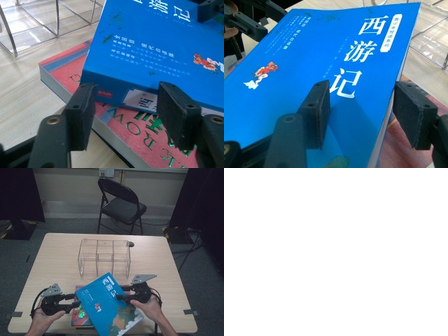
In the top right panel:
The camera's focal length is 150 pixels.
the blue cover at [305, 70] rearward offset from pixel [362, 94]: 5.0 centimeters
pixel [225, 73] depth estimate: 159.6 centimeters
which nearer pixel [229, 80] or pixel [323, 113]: pixel [323, 113]
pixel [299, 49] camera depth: 17.0 centimeters
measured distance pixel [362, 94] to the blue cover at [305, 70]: 7.1 centimeters
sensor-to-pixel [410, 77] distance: 21.9 centimeters
